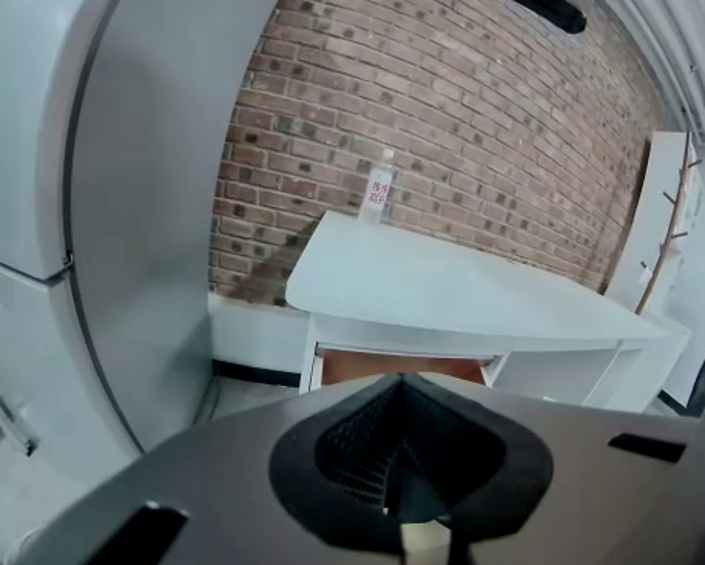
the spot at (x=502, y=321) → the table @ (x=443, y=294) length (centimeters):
8.6
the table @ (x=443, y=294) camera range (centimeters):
30.1
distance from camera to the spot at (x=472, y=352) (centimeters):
32.2
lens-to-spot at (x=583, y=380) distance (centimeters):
49.1
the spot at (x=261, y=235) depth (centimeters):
75.5
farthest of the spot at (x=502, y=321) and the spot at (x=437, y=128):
spot at (x=437, y=128)
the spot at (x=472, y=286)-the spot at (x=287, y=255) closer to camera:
spot at (x=472, y=286)
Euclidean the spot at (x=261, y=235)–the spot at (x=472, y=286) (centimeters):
65.9
